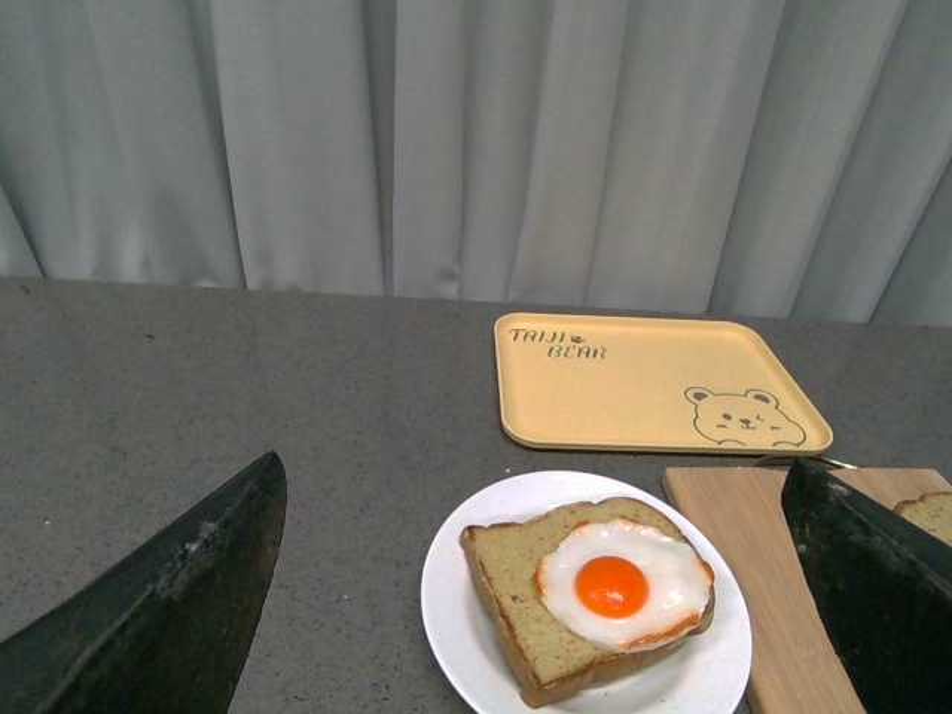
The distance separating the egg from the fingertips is 25.9 cm.
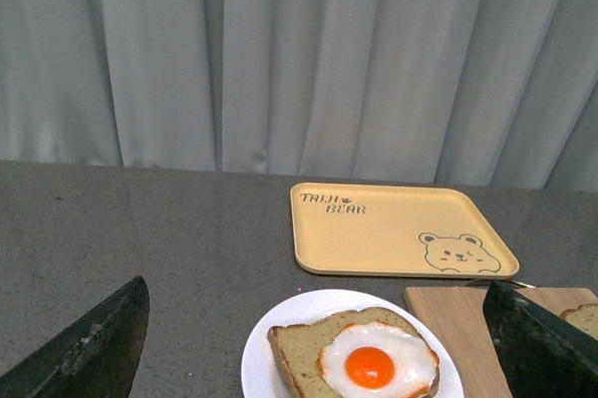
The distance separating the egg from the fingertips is 25.9 cm.
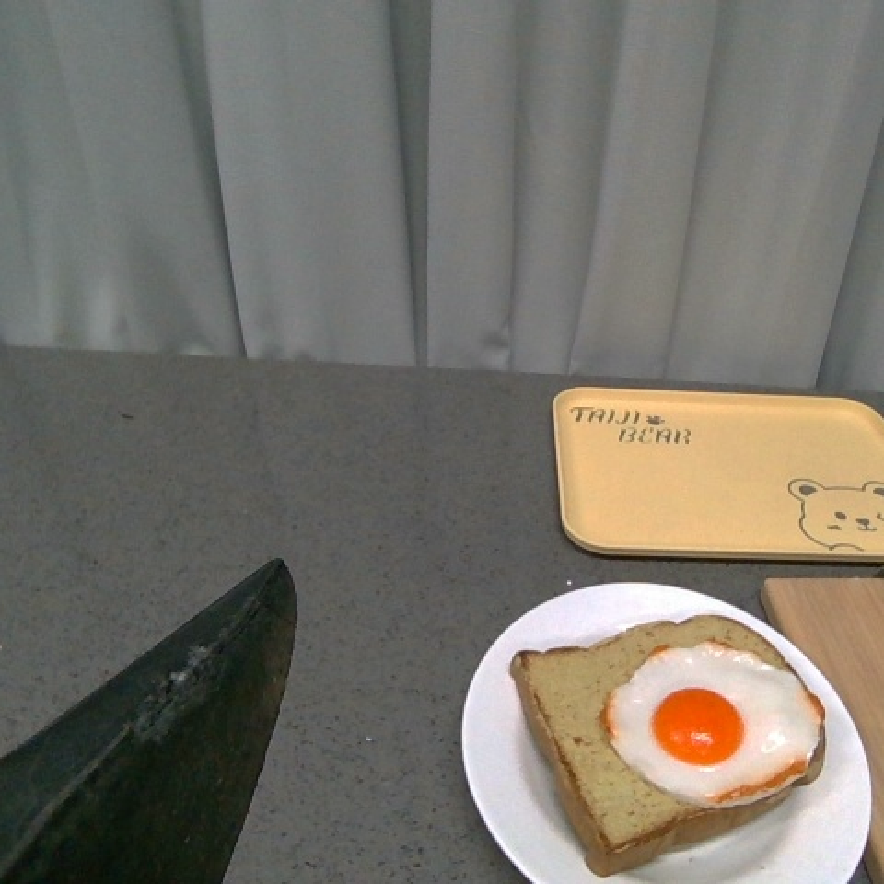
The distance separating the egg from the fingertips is 25.9 cm.
